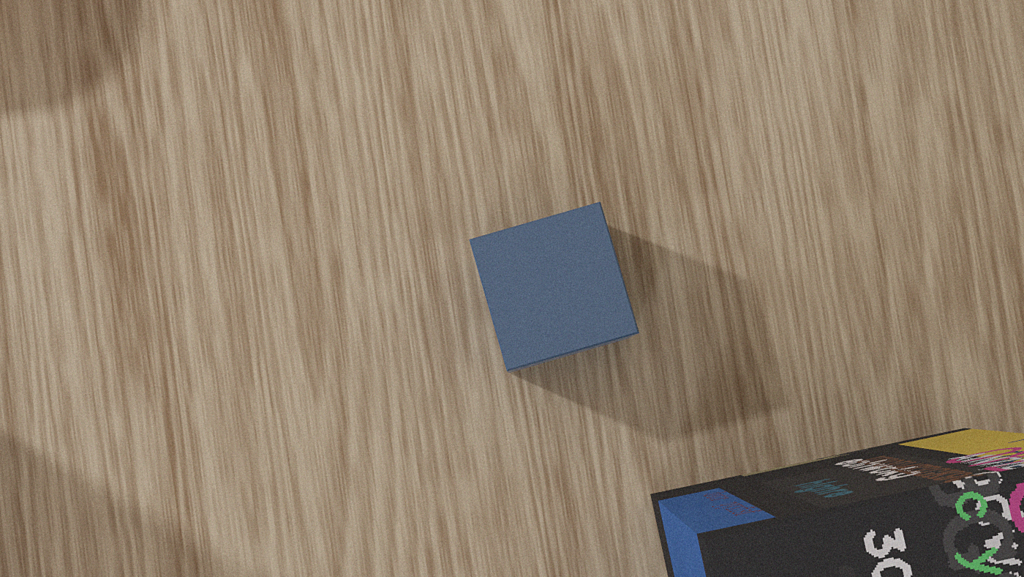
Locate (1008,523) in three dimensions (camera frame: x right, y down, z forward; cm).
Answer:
(7.4, 3.5, 18.8)

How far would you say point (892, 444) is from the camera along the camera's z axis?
0.850 feet

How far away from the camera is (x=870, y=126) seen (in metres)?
0.269

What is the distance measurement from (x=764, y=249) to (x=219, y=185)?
0.117 m

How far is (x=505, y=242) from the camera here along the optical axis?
0.791 feet

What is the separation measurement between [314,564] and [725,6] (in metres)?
0.147

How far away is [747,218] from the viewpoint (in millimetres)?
268

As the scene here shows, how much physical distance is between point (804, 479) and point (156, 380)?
13.5 cm

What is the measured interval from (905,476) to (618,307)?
6.2 cm

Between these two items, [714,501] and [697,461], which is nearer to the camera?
[714,501]

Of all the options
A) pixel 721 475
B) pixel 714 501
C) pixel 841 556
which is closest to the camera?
pixel 841 556

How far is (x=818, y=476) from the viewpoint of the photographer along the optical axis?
231 mm

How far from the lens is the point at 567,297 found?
0.240 metres

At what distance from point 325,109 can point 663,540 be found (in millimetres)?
115

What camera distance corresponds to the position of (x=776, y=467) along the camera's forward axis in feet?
0.861

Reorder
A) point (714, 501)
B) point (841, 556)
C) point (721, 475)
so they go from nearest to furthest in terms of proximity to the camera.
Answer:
point (841, 556) < point (714, 501) < point (721, 475)

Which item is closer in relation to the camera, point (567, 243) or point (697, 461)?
point (567, 243)

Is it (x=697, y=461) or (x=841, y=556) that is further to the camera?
(x=697, y=461)

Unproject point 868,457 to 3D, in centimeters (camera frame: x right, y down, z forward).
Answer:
(7.0, 3.3, 24.5)

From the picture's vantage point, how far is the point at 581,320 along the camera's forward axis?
0.240m

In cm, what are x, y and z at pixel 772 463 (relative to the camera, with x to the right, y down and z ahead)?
(5.4, 3.7, 26.3)

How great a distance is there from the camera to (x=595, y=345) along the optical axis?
240mm
